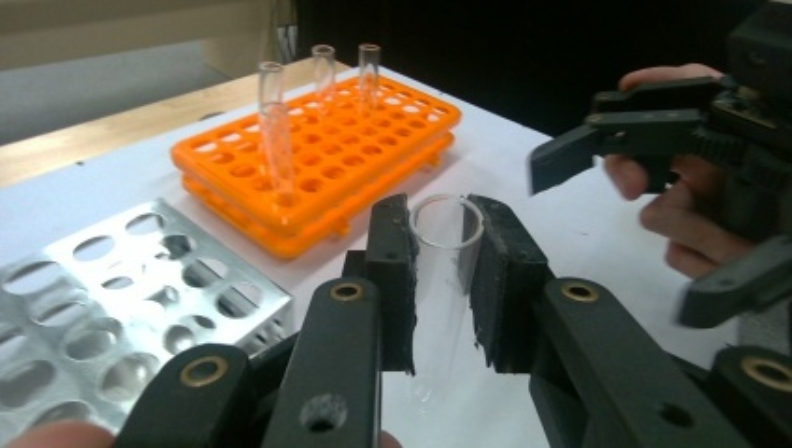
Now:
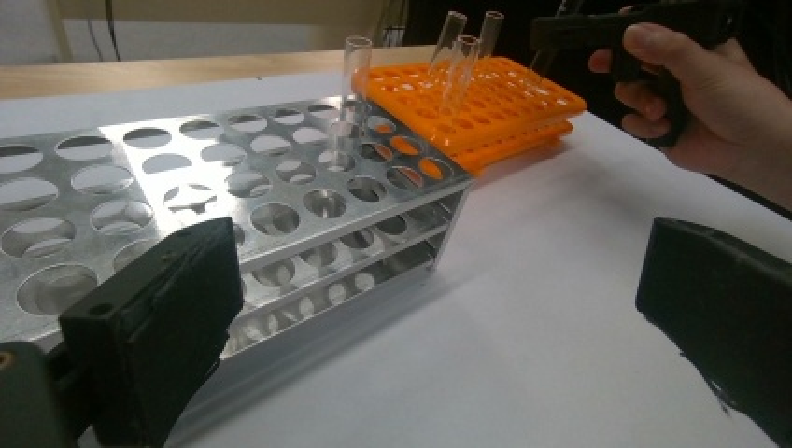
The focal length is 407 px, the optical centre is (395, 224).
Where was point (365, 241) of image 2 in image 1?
hidden
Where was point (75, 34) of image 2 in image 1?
out of view
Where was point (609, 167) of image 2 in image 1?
[499, 172]
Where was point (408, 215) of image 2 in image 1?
hidden
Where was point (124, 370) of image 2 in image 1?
on the gripper
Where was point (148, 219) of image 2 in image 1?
out of view
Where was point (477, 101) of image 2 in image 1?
[332, 145]
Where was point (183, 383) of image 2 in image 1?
on the gripper
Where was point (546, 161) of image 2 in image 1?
[429, 184]
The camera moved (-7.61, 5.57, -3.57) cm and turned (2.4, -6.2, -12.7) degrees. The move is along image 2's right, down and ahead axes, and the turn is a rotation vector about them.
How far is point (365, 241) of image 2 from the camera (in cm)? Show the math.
Same point in image 1: hidden, so can't triangulate
Depth ≈ 19.6 cm
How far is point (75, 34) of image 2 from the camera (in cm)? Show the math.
Same point in image 1: out of view, so can't triangulate
Depth ≈ 122.7 cm
